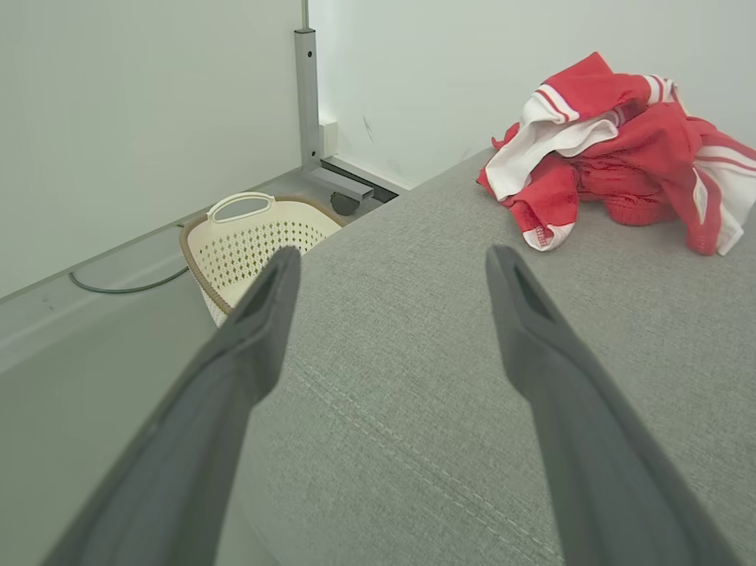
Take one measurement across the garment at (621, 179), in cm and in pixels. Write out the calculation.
Physical span ≈ 18.8 cm
Endpoints: (525, 102), (714, 255)
Span in pixels = sqrt((714 - 525)^2 + (255 - 102)^2) = 243 px
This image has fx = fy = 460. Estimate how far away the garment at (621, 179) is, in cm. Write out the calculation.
Depth = focal length * physical span / span in pixels = 460 * 18.8 / 243 = 35.6 cm
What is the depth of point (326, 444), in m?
0.250
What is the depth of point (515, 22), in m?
0.733
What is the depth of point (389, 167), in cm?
101.5
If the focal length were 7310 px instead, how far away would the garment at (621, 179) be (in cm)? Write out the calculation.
Depth = focal length * physical span / span in pixels = 7310 * 18.8 / 243 = 565.5 cm
